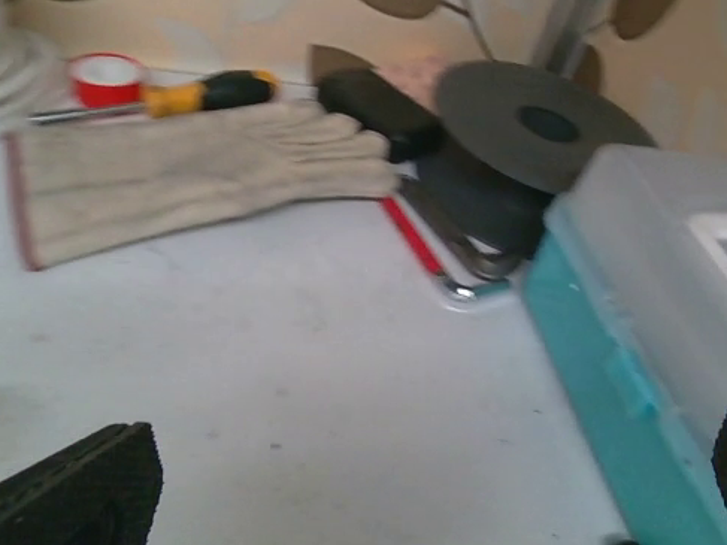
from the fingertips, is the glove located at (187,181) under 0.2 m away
no
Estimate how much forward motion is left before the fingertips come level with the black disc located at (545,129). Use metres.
around 0.399 m
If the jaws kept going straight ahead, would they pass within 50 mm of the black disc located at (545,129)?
no
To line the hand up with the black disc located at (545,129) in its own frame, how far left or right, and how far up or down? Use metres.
right 0.094 m; down 0.057 m
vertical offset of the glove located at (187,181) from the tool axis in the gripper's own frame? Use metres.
down 0.063 m
